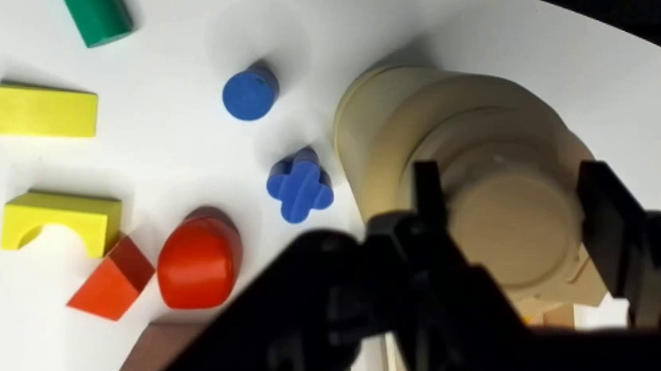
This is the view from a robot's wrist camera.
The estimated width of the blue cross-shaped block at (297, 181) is 1.3 in.
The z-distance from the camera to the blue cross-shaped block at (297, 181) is 14.8 in.
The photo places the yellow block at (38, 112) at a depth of 14.7 in.
